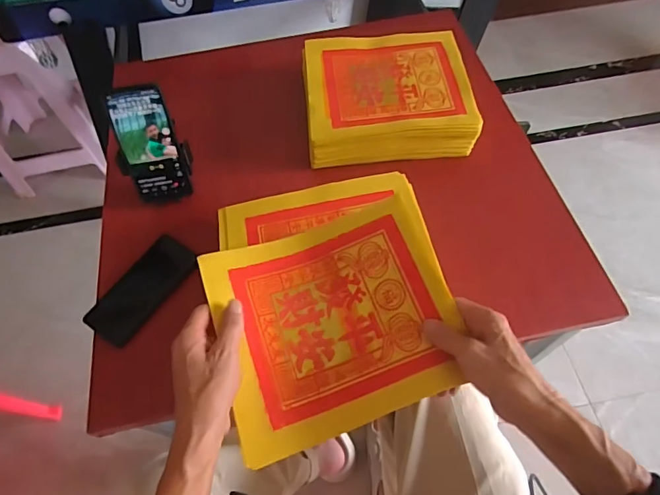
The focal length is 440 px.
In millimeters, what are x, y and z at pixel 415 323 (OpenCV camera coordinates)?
(93, 83, 480)

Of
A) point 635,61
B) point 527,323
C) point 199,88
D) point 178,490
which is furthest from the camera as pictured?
point 635,61

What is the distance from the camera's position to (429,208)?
2.279ft

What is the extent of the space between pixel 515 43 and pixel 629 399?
53.55 inches

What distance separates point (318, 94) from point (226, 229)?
0.269 meters

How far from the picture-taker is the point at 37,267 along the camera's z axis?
130.1 centimetres

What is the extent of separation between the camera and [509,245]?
64.0 cm

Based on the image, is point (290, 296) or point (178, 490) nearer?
point (178, 490)

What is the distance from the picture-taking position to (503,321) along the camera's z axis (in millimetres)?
432

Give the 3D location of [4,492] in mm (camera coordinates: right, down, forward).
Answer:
(-678, 510, 917)

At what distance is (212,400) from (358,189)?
1.095 feet

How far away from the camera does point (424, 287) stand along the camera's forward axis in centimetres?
48.4

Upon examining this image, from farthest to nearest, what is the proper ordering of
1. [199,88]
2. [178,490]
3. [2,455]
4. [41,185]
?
[41,185], [2,455], [199,88], [178,490]

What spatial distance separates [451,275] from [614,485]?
0.336 meters

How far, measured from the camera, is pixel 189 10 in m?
0.827

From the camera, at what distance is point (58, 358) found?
1.161m

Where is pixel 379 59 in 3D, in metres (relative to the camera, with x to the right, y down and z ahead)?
(0.083, -0.317, 0.740)

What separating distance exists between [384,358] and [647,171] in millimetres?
1298

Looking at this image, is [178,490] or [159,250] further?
[159,250]

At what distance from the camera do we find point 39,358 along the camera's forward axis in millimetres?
1138

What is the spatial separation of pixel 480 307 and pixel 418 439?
8.13 inches

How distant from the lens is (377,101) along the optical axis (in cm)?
70.0

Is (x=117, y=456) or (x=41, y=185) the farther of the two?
(x=41, y=185)
